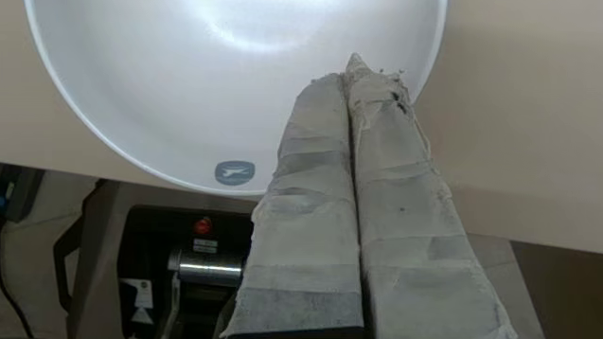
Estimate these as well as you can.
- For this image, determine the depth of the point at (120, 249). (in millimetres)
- Close to 1128 mm.
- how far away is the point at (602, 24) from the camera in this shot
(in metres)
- About 0.206 m from the camera.
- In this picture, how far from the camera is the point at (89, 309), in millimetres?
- Somewhere near 1169 mm.
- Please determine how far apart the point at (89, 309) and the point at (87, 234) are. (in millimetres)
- 153 mm
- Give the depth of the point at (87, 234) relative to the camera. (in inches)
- The camera is 44.1 in from the point at (87, 234).
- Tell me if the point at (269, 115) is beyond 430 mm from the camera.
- Nope
